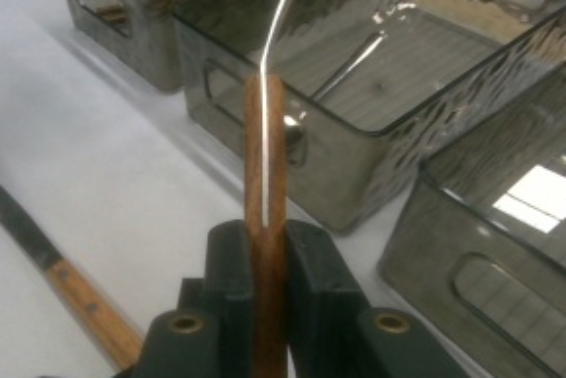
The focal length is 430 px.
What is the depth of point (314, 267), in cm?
7.8
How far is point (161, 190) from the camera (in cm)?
26.8
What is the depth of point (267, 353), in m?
0.088
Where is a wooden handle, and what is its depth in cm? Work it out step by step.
Location: (106, 328)
Edge pixels: (82, 324), (106, 304)
Size in pixels = sqrt((106 - 82)**2 + (324 - 304)**2) = 31 px
True size ~ 1.5 cm
Depth = focal length * true size / size in pixels = 430 * 1.5 / 31 = 20.8 cm
